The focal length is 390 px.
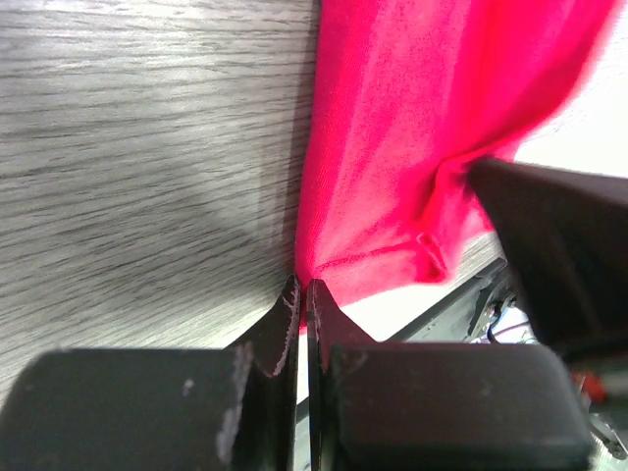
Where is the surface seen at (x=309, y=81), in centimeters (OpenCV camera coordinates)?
(-0.2, -4.5, 11.1)

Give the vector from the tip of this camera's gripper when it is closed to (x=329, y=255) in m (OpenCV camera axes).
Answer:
(0.009, -0.011, 0.004)

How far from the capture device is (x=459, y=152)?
17.3cm

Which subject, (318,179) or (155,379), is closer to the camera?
(155,379)

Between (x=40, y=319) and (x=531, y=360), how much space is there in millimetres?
101

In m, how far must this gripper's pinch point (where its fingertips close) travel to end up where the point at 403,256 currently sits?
0.061

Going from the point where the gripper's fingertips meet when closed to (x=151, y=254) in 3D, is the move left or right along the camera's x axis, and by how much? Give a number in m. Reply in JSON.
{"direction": "left", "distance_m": 0.040}

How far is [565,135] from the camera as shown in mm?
313

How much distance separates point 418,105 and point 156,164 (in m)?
0.099

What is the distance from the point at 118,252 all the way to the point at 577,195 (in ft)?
0.463

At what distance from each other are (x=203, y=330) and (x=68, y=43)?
91mm

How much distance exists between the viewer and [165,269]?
107mm

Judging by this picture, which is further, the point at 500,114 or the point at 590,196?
the point at 500,114

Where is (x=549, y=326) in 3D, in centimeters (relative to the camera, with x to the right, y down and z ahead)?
(8.9, 3.3, 14.4)

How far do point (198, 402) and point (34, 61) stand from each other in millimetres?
70

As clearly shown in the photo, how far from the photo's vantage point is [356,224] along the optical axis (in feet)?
0.509

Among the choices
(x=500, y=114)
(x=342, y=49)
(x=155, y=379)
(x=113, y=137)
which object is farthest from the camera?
(x=500, y=114)

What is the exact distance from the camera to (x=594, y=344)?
0.123 m

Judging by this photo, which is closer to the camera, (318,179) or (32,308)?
(32,308)

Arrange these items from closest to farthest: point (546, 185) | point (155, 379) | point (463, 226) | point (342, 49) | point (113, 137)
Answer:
1. point (155, 379)
2. point (113, 137)
3. point (342, 49)
4. point (546, 185)
5. point (463, 226)

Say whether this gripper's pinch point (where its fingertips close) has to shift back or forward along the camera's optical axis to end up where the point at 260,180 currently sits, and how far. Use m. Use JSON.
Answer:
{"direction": "back", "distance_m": 0.033}

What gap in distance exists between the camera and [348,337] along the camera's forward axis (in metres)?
0.086

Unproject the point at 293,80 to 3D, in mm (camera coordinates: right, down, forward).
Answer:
(-6, -44, 107)

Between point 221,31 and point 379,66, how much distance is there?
0.055 meters

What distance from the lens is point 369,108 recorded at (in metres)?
0.129

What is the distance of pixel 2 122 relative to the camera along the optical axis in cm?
6.8

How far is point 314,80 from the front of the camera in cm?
11.2
